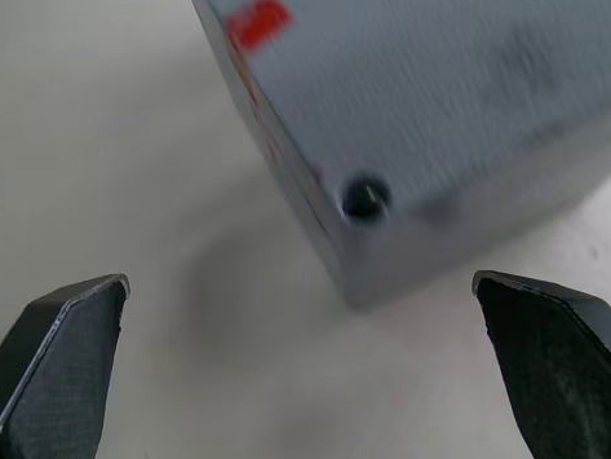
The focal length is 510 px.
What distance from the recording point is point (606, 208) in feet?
0.437

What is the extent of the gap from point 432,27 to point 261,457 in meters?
0.096

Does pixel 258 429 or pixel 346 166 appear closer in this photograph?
pixel 346 166

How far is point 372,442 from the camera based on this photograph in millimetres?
113

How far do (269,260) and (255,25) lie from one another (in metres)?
0.063

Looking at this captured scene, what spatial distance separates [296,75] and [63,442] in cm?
6.8

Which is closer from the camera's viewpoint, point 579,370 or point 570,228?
point 579,370

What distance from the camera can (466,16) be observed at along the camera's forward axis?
86 mm

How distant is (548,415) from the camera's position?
0.260 feet

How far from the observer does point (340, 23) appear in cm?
8.9

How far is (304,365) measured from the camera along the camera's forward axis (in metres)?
0.123

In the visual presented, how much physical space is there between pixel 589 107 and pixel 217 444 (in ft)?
0.332

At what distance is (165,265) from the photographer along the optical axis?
0.451 ft

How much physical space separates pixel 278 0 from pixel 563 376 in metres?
0.078

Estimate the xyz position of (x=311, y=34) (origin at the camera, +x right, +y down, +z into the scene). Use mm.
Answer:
(1, -34, 90)

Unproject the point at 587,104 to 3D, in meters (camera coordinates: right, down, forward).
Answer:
(0.041, -0.018, 0.078)

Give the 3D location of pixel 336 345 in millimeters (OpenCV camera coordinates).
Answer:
(7, 29, 124)

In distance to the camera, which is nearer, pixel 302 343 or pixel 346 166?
pixel 346 166

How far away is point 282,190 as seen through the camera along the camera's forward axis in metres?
0.139

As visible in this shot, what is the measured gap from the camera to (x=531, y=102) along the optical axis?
8.0 cm

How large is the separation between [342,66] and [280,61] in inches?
0.43
